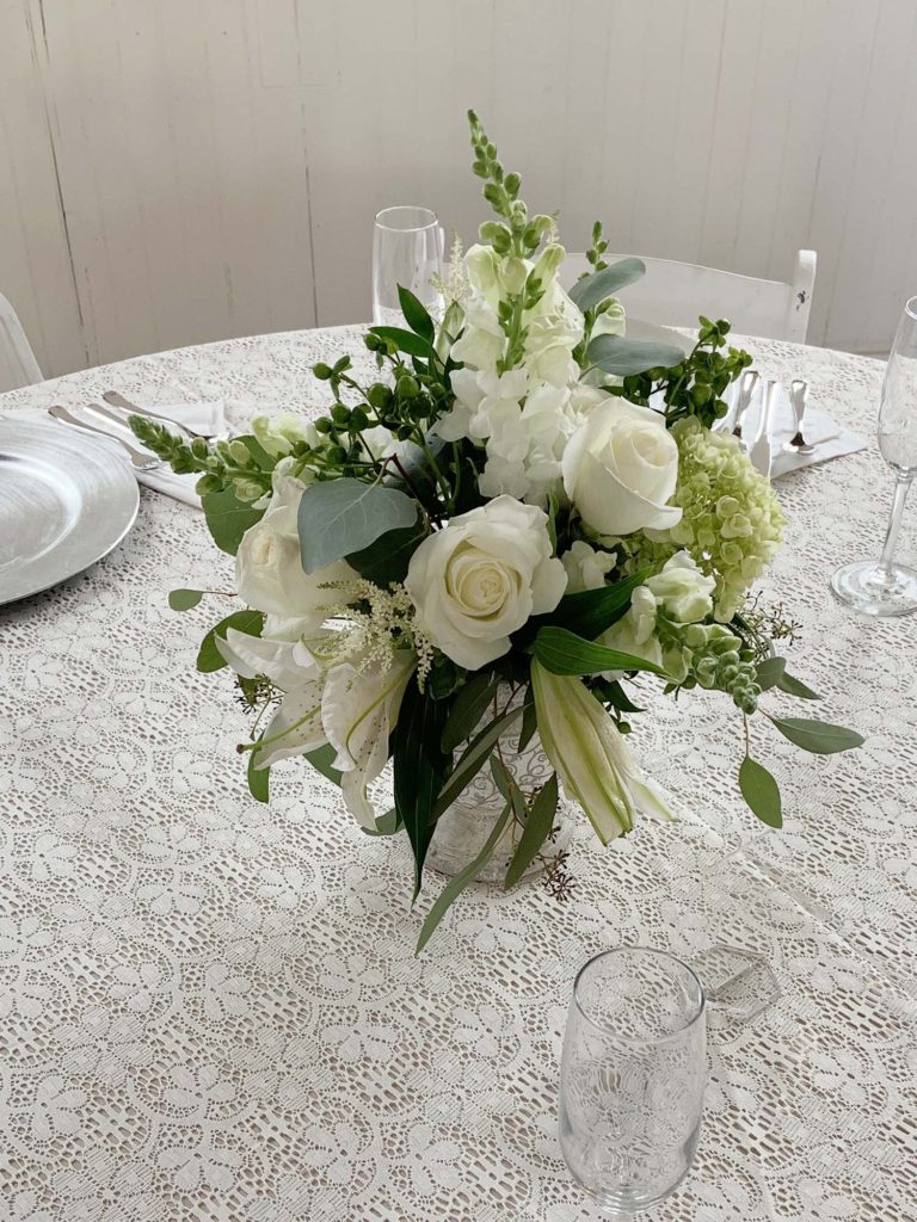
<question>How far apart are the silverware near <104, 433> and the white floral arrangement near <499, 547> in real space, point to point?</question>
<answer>0.72 m</answer>
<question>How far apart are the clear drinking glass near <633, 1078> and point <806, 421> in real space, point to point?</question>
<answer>0.79 m</answer>
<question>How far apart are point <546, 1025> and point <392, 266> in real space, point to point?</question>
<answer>0.64 m</answer>
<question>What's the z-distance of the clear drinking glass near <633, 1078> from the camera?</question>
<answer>1.04 m</answer>
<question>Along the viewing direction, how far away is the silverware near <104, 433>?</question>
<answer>1.67 m</answer>
